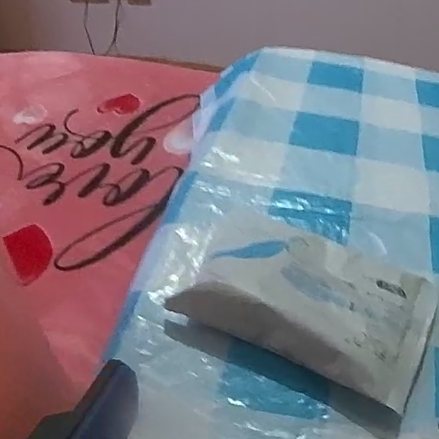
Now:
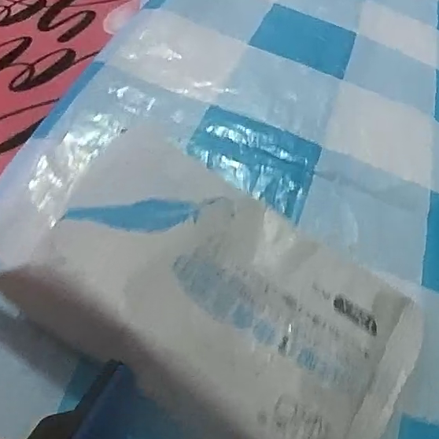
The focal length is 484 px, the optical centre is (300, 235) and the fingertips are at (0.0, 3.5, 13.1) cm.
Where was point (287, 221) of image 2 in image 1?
[340, 245]
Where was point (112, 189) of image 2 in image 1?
[232, 240]
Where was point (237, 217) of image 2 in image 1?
[310, 246]
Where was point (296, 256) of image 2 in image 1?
[349, 262]
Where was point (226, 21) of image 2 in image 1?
[269, 131]
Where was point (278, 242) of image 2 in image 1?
[337, 256]
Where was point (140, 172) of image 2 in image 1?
[246, 230]
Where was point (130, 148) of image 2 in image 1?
[234, 219]
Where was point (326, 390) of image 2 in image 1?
[381, 327]
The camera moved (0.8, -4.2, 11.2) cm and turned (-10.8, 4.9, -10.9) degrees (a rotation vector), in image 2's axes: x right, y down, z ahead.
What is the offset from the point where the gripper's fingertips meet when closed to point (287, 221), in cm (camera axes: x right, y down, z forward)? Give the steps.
In image 1: (340, 245)
Lens distortion: small
Corrected for the turn = (340, 245) rotated by (10.8, -4.9, 10.9) degrees = (305, 157)
Parallax in y = 157 - 221 = -64 px
Pixels from centre = 157 - 235 = -78 px
Depth = (focal length · move down - pixels from centre · move ahead) / parallax = (484 · (-4.2) - (-78) · 11.2) / (-64) = (-2032.8 - (-873.6)) / (-64) = -1159.2 / (-64) = 18.1 cm
Right of the camera = (x - centre x) · depth / focal length = (287 - 300) · 18.1 / 484 = -0.5 cm
Down from the camera = (y - centre y) · depth / focal length = (221 - 235) · 18.1 / 484 = -0.5 cm
From the fingertips = (right, down, depth) - fingertips = (-0.5, -0.5, 18.1) - (0.0, 3.5, 13.1) = (-0.5, -4.0, 5.0) cm
If I closed now, would that point be between the fingertips? no
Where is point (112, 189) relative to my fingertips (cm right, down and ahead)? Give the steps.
In image 1: (232, 240)
Lens distortion: too large to triangulate
Depth ≈ 15.4 cm
Right of the camera ≈ -6.4 cm
Down from the camera ≈ -1.6 cm
From the fingertips = (right, down, depth) - fingertips = (-6.4, -1.6, 15.4) - (0.0, 3.5, 13.1) = (-6.4, -5.1, 2.3) cm
If I closed now, would that point be between the fingertips? no
